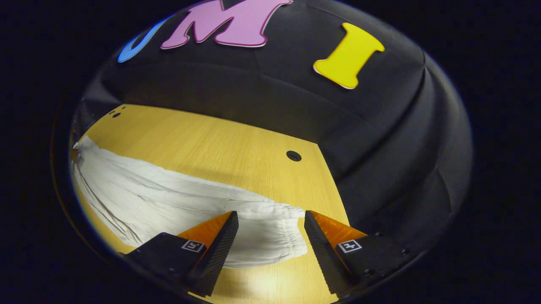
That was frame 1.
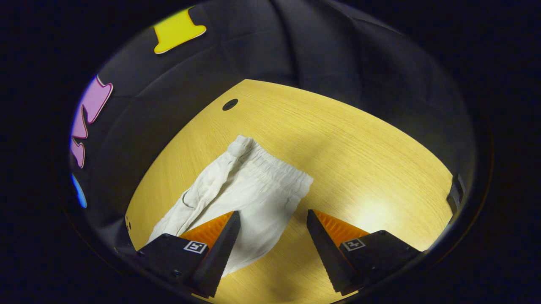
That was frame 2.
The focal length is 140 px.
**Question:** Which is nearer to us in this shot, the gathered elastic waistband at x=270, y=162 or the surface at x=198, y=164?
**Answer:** gathered elastic waistband at x=270, y=162

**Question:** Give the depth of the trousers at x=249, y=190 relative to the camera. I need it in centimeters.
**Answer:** 17.0

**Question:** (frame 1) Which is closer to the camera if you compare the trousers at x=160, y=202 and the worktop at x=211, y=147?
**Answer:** trousers

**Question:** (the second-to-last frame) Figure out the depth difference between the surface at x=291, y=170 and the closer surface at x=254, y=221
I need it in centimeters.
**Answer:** 17.0

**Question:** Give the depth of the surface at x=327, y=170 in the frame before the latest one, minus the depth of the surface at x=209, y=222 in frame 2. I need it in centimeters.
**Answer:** 34.4

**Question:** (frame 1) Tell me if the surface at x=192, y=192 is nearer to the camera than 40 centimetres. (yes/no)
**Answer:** yes

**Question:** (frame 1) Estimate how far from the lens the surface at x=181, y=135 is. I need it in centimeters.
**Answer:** 35.7

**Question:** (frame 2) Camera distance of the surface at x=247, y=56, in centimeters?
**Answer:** 35.3

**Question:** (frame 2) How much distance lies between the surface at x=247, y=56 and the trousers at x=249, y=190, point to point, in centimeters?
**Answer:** 49.1

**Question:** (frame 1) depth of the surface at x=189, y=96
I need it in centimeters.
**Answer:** 39.8

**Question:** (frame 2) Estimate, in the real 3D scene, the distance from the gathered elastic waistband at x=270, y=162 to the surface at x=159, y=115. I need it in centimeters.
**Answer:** 41.8

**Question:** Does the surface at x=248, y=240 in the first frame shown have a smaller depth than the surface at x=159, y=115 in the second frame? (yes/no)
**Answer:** yes

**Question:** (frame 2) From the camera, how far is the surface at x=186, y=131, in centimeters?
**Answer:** 38.5

